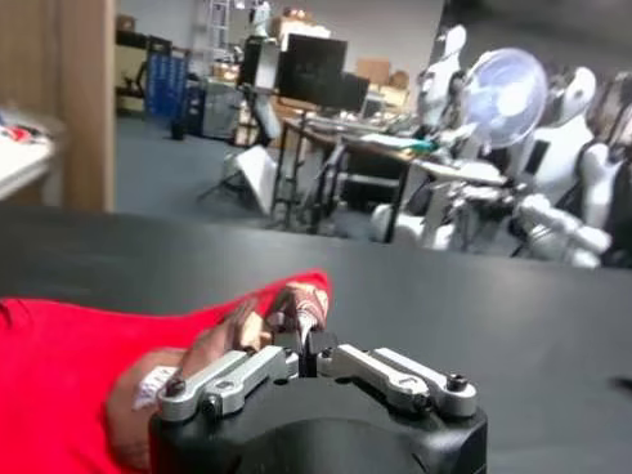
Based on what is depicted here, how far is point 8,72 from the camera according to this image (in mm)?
1133

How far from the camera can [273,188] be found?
339.9 cm

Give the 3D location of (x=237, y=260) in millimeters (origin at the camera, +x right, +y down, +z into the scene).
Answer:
(-98, 30, 521)

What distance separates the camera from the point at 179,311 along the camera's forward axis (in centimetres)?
38.9

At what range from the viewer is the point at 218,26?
6.79 m

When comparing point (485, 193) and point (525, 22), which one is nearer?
point (485, 193)

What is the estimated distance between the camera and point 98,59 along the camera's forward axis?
2.887 ft

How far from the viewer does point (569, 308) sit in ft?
1.95

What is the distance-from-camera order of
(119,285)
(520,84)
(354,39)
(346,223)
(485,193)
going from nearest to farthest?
(119,285) → (520,84) → (485,193) → (346,223) → (354,39)

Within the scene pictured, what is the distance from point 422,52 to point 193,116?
13.717 feet

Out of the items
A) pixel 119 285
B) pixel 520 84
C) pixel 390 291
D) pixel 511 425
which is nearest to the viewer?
pixel 511 425

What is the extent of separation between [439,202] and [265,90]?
1627 mm

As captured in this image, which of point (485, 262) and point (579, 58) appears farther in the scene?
point (579, 58)

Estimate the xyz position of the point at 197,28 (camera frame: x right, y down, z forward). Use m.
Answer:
(-1.911, -3.337, 6.724)

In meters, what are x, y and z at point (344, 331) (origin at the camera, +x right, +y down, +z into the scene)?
(0.027, 0.092, 0.417)

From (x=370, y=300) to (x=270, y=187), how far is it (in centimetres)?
295.4

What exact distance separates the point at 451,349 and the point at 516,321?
0.14 m

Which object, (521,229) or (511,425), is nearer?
(511,425)

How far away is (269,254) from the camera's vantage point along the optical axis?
0.56 meters

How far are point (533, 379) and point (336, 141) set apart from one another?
1940 millimetres

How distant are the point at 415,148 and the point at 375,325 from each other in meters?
1.61

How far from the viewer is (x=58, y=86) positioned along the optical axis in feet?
3.94

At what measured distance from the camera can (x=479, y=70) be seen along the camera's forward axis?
1632 mm
